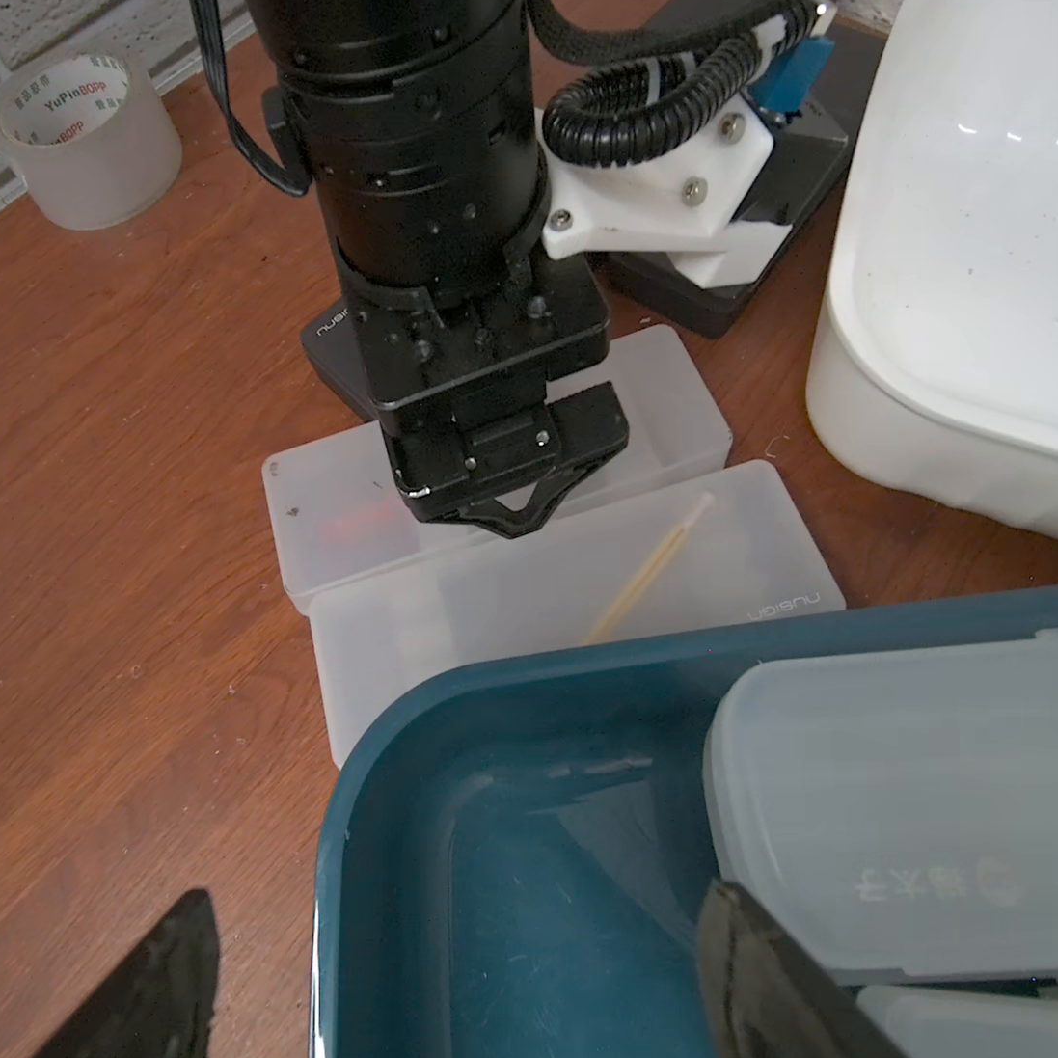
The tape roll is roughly 92 mm across.
